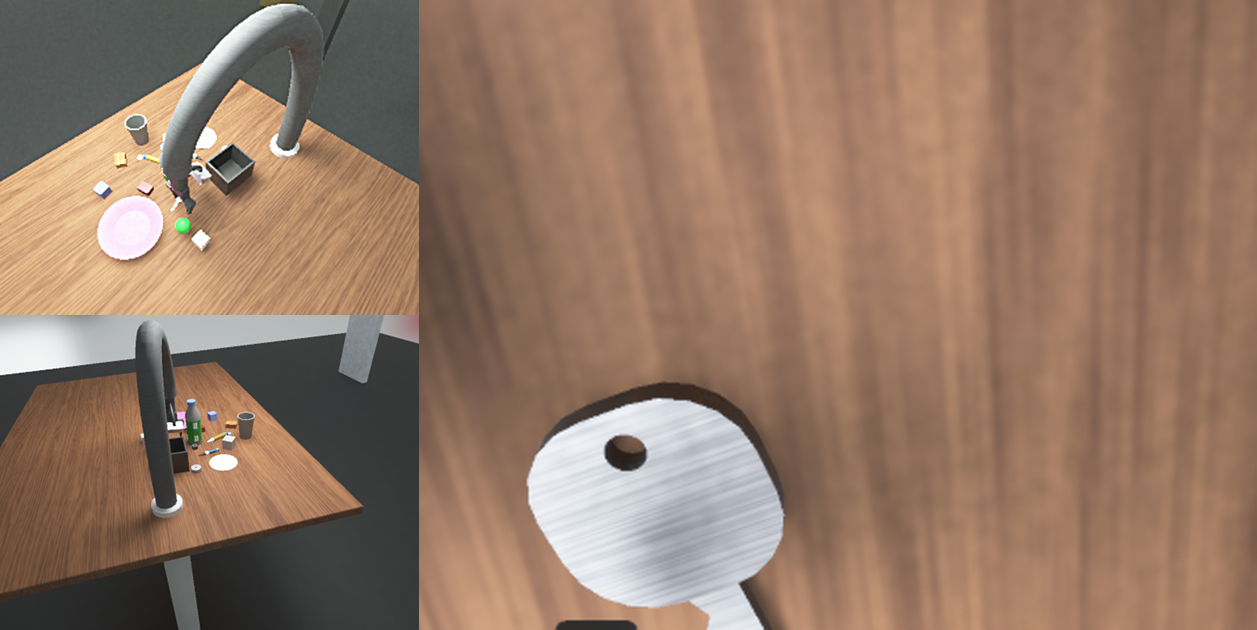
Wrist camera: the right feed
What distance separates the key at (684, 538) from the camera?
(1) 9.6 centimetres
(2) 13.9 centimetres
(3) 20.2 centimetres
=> 1
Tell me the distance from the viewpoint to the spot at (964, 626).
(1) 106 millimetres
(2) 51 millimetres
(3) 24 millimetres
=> 1
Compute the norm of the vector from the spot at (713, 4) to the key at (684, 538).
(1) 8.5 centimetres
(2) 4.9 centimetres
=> 2
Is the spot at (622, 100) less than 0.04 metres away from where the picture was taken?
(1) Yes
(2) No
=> 2
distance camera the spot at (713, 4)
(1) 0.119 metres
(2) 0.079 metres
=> 2
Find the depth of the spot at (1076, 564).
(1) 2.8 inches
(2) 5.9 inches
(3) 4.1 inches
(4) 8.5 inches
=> 3
